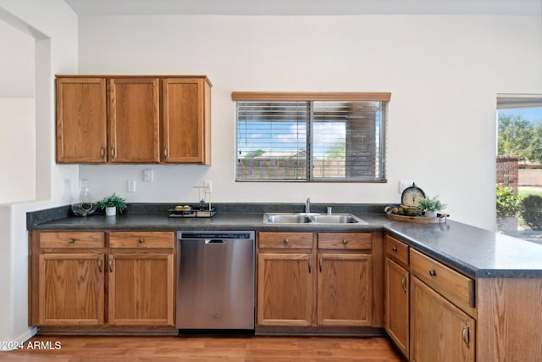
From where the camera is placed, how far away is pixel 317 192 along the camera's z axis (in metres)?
3.07

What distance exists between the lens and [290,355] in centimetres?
222

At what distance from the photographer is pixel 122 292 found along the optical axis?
2408 millimetres

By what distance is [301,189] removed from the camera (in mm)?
3068

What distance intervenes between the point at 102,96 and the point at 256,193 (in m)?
1.60

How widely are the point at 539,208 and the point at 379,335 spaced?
2.13m

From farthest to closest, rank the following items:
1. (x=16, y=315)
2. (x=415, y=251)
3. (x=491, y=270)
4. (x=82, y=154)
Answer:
(x=82, y=154) > (x=16, y=315) > (x=415, y=251) > (x=491, y=270)

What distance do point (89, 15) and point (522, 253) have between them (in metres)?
3.90

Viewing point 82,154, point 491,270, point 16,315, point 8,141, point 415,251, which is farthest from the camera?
point 8,141

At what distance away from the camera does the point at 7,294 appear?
2262 millimetres

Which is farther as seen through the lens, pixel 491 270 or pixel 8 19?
pixel 8 19

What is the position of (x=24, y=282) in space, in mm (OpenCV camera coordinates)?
(-1858, 767, 2357)

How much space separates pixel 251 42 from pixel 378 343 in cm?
284

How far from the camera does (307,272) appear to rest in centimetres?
244

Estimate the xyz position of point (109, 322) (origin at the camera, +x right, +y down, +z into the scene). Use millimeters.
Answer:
(-1244, 1091, 2408)

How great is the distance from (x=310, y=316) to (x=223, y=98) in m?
2.10

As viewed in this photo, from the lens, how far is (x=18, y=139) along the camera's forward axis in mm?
3525

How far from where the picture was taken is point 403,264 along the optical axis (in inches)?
83.0

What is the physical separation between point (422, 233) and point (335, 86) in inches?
63.1

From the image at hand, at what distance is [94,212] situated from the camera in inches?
116

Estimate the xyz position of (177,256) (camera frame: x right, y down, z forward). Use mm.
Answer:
(-723, 582, 2412)

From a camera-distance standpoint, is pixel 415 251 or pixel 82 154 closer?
pixel 415 251

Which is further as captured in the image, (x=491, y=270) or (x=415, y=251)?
(x=415, y=251)
